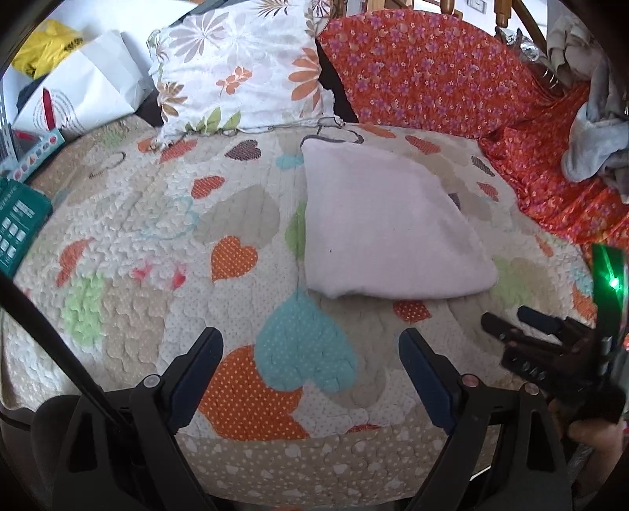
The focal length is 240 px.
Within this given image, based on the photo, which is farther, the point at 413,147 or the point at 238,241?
the point at 413,147

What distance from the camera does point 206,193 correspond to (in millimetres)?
315

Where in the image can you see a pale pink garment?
(385, 219)

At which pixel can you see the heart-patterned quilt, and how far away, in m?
(165, 219), 0.277 m

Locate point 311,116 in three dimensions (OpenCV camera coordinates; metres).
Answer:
(0.001, -0.323, 0.464)

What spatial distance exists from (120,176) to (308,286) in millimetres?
430

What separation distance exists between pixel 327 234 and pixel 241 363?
131mm

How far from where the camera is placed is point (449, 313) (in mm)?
211

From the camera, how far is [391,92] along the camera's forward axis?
0.479 m

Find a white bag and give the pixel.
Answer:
[79, 94]

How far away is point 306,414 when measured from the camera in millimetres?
158

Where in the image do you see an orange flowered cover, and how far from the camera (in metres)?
(431, 74), 0.419 metres

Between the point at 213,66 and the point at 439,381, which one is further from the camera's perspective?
the point at 213,66

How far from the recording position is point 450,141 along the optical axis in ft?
1.639

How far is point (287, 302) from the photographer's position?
21.3 cm

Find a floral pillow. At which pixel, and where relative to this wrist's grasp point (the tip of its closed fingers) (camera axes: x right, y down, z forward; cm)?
[240,67], offset (-15.2, -45.0, 24.0)

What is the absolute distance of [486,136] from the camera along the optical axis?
20.29 inches

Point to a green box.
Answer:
[18, 227]

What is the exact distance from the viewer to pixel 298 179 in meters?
0.336

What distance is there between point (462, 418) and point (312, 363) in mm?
143

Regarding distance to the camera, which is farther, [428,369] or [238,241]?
[238,241]

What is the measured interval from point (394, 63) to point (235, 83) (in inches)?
14.99

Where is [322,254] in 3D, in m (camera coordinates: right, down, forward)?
(0.009, -0.007, 0.200)
